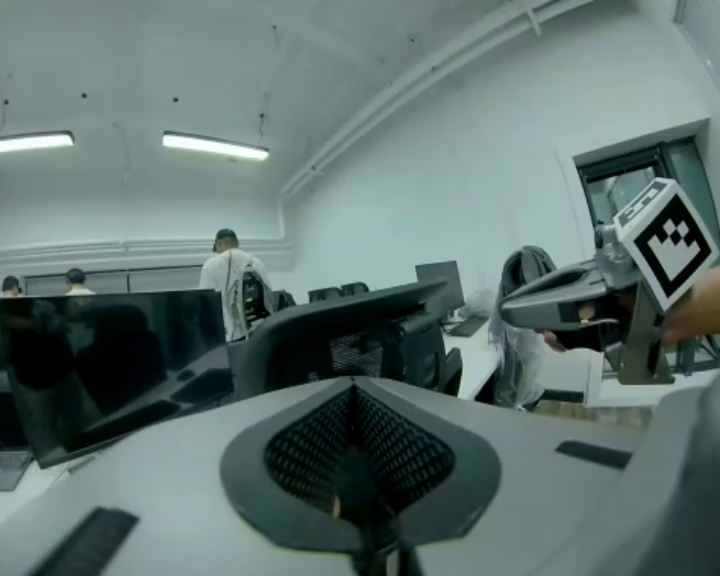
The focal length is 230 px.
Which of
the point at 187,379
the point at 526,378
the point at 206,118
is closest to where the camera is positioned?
the point at 187,379

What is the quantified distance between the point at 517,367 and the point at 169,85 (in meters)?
3.678

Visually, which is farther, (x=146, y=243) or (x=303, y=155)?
(x=303, y=155)

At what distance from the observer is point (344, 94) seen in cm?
224.9

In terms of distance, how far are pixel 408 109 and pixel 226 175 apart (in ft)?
9.899

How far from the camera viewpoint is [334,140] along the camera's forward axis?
7.999ft

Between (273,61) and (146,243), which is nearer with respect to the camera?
(273,61)

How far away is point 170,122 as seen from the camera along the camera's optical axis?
1885 millimetres

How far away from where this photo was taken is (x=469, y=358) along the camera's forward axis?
41.62 inches

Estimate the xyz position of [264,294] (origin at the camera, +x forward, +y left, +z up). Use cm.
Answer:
(167.9, 73.5, -6.1)

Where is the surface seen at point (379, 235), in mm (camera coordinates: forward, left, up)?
(2737, -245, 639)

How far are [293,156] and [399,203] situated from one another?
2271 mm

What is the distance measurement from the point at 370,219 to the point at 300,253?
1.930 m

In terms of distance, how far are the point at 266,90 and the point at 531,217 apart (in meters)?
3.016

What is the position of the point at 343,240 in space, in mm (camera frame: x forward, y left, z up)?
(3246, 241, 692)

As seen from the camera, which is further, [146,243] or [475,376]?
[146,243]

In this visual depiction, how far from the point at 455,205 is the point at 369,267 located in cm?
134.8

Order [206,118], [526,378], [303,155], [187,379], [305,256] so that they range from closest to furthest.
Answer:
[187,379] < [526,378] < [206,118] < [303,155] < [305,256]

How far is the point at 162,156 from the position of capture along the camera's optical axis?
7.994 ft

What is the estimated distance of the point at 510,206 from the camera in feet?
5.377

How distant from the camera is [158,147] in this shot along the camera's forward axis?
2205 mm

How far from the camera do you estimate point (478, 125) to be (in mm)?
1646

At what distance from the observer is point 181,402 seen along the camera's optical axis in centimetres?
57.8
